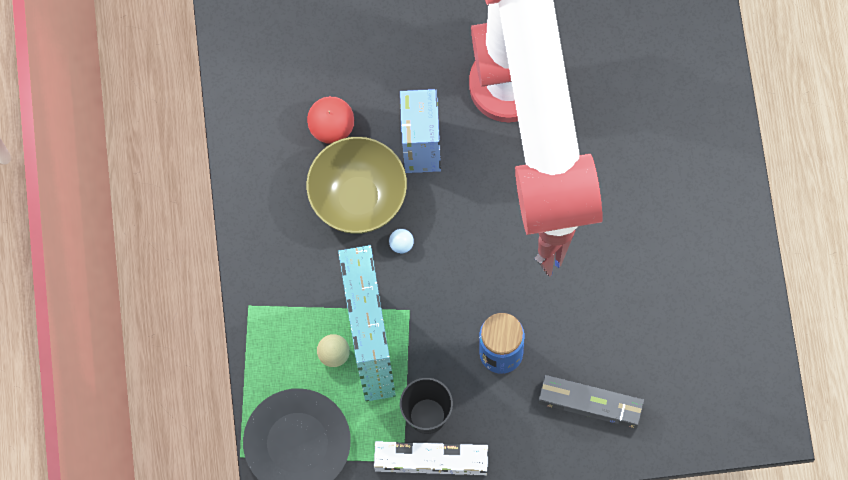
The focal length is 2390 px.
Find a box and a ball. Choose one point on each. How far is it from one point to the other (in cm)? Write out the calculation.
Box: pixel (431, 458), depth ≈ 406.5 cm
Ball: pixel (333, 350), depth ≈ 410.4 cm
Difference across the image ≈ 24.8 cm
Depth difference = 410.4 - 406.5 = 3.9 cm
Straight-line distance = √(difference across the image² + depth difference²) = √(24.8² + 3.9²) = 25.1 cm
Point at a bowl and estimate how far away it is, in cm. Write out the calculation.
Pixel: (356, 185)
Opposite edges: (322, 219), (390, 150)
Apparent span = √((390 - 322)² + (219 - 150)²) = 97 px
Real span ≈ 17.1 cm
Depth = focal length · real span / apparent span = 2390 · 17.1 / 97 = 421.3 cm
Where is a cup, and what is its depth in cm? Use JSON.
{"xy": [426, 405], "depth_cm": 413.0}
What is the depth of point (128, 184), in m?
4.993
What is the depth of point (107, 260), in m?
4.801
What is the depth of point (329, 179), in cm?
423.5
